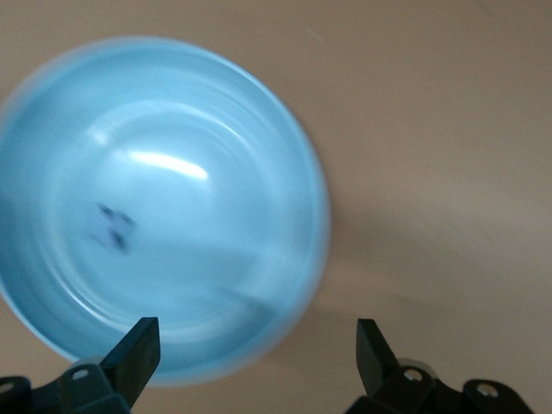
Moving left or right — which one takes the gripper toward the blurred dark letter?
Left.

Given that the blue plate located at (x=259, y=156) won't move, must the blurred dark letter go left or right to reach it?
Right.

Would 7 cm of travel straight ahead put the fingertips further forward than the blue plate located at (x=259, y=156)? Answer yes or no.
Yes.

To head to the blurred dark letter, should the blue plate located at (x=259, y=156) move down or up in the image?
Down.

